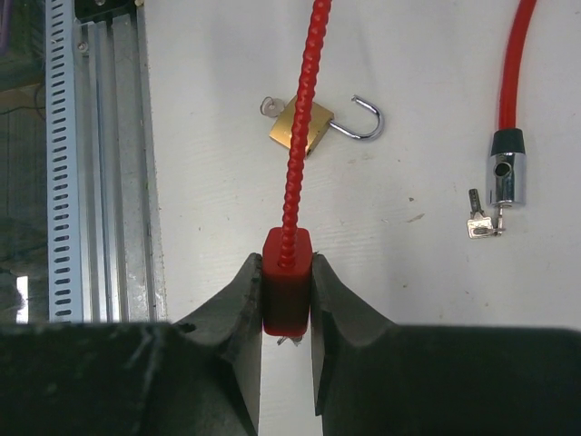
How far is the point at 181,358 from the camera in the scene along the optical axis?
0.045m

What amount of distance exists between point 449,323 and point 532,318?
0.060 m

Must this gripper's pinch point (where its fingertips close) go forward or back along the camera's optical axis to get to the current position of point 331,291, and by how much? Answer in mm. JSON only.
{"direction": "back", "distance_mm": 47}

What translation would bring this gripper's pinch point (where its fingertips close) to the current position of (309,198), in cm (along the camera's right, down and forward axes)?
(1.7, -3.7, 16.5)

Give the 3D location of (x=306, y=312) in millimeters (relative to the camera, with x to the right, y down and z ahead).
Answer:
(5, 33, 126)

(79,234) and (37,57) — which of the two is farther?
(37,57)

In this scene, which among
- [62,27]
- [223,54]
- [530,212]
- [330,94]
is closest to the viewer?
[530,212]

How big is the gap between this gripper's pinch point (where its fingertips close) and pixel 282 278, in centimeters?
2.8

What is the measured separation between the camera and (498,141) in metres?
0.274

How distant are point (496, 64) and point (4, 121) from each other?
513 millimetres

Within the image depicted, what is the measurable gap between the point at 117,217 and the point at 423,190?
0.292m

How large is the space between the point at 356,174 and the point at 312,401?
194mm

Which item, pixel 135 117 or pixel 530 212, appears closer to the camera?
pixel 530 212

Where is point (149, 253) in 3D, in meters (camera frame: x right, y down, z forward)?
(-0.137, 0.032, 0.339)

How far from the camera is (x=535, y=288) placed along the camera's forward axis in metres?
0.270

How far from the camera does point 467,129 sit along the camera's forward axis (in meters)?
0.298

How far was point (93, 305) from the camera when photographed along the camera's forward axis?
0.341 m

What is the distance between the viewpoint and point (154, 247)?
0.339 meters

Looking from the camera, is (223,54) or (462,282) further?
(223,54)

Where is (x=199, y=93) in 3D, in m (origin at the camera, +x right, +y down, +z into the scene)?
(-0.093, -0.127, 0.352)

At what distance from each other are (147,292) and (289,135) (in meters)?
0.197

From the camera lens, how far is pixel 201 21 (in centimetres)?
36.4

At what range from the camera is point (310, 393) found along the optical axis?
28.9 cm

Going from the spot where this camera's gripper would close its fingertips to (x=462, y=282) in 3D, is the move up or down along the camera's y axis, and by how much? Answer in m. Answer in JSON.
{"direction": "down", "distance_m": 0.031}

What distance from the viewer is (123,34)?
0.386 metres

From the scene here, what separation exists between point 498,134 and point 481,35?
0.100 meters

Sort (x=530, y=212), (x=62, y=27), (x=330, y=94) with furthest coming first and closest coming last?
(x=62, y=27), (x=330, y=94), (x=530, y=212)
